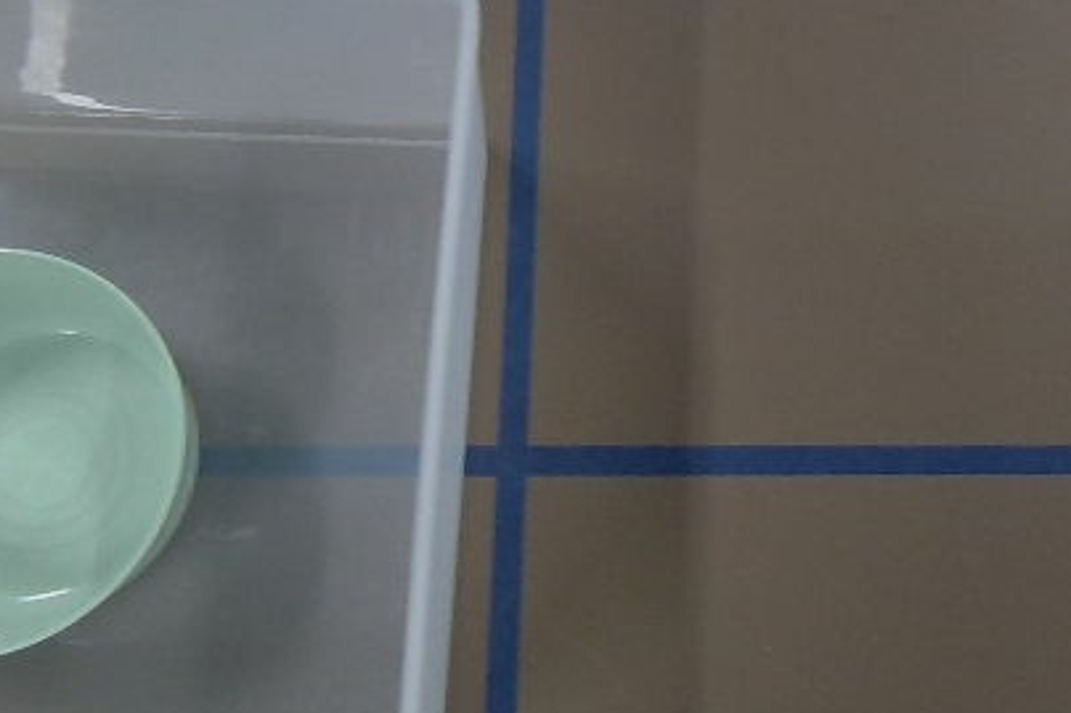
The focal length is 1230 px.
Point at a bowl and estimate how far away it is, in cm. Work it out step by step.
Location: (27, 420)
Edge pixels: (29, 253), (29, 645)
Apparent size = 645 - 253 = 392 px
Real size ≈ 11.8 cm
Distance = focal length × real size / apparent size = 1230 × 11.8 / 392 = 37.0 cm
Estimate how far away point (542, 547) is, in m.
0.40
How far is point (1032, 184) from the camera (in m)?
0.44
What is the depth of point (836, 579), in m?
0.41
